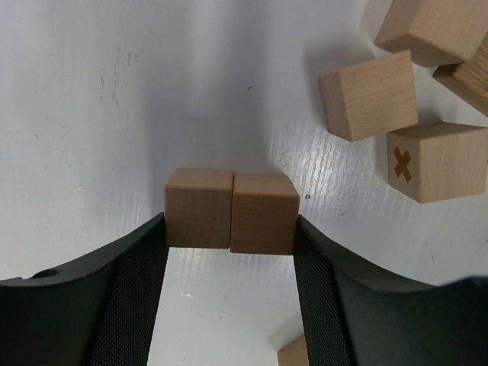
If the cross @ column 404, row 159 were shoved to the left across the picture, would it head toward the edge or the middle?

the middle

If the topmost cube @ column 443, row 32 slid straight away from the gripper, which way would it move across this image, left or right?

right

